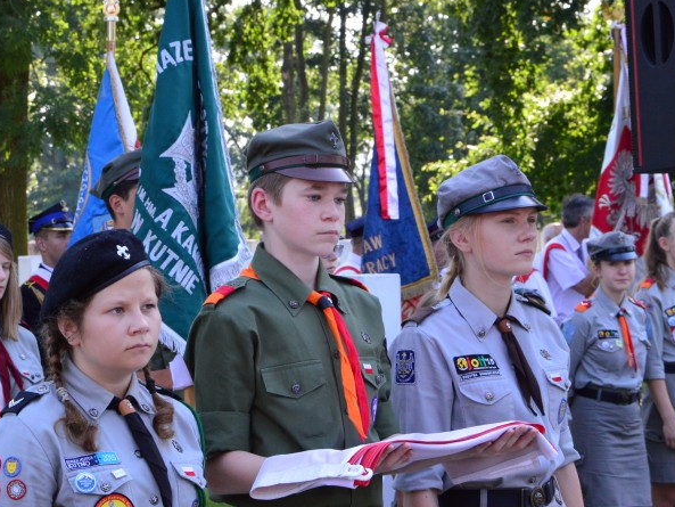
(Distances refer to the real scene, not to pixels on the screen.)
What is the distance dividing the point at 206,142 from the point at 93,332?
2.07 metres

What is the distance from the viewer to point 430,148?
1436 inches

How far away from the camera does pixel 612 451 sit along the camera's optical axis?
7.50 m

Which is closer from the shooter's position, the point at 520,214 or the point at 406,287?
the point at 520,214

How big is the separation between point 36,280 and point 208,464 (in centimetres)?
321

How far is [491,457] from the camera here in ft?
11.6

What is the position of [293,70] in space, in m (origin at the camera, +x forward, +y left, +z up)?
(31.12, 1.05, 4.32)

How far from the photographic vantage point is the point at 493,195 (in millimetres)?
4156

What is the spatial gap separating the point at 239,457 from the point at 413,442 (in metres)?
0.51

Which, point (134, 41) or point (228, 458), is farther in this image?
point (134, 41)

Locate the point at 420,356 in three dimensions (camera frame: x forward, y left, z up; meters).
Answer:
(4.11, -0.26, -0.32)

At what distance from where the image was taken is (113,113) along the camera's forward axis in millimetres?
7925

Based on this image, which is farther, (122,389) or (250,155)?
(250,155)

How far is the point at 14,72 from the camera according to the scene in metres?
16.6

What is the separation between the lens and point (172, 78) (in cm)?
527

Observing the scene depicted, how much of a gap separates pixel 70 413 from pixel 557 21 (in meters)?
16.6

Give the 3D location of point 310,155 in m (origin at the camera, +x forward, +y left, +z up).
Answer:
(3.75, 0.08, 0.28)

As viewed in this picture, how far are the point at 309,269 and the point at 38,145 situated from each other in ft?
43.9

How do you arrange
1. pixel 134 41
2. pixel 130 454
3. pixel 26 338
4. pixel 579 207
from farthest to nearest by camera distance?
1. pixel 134 41
2. pixel 579 207
3. pixel 26 338
4. pixel 130 454

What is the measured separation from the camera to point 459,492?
402cm

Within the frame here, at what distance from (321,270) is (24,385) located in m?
1.92

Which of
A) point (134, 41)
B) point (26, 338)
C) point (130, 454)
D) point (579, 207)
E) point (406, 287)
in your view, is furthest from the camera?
point (134, 41)

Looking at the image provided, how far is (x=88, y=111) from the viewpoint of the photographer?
18.0m
